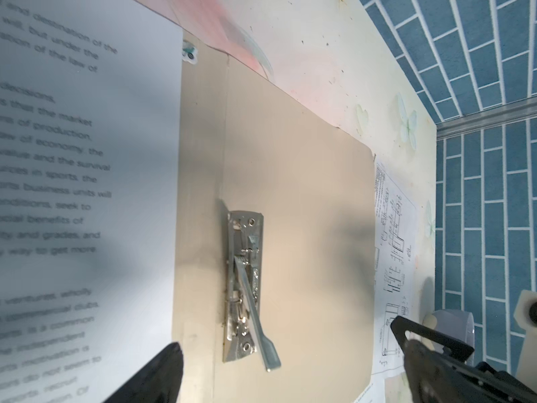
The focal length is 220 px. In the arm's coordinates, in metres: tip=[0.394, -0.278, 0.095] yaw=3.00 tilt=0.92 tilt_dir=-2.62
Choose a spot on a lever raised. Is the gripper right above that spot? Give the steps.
Lever raised: pixel (254, 306)
Spot straight below the gripper: (204, 306)
Offset right in the image ≈ 0.024 m
Offset up in the image ≈ -0.002 m
Image right, in the arm's axes = (cos(yaw), sin(yaw)) = (cos(3.00), sin(3.00)) = (-0.990, 0.141)
Image up, in the arm's axes = (-sin(yaw), cos(yaw)) = (-0.141, -0.990)
Move = offset right × image right + offset up × image up = 0.024 × (-0.990, 0.141) + (-0.002) × (-0.141, -0.990) = (-0.023, 0.005) m
Goal = tip + move = (0.394, -0.278) + (-0.023, 0.005) = (0.371, -0.273) m
Length of the move = √((-0.023)² + 0.005²) = 0.024 m
Lined up (within 0.02 m)? 0.024 ≥ 0.02, so no
